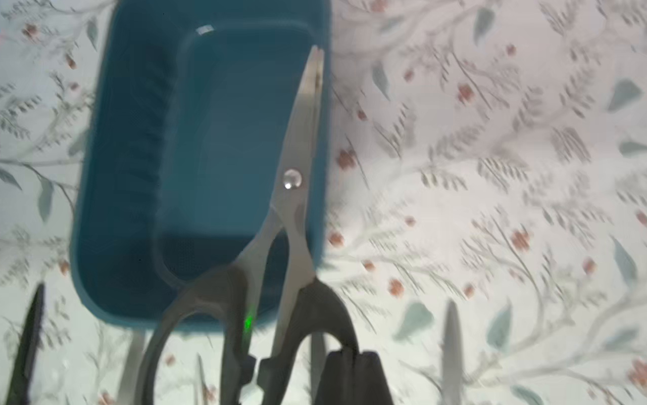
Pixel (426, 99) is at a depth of 27.0 cm.
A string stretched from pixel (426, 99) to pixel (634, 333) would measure 21.2 cm.
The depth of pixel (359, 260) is 26.2 cm.
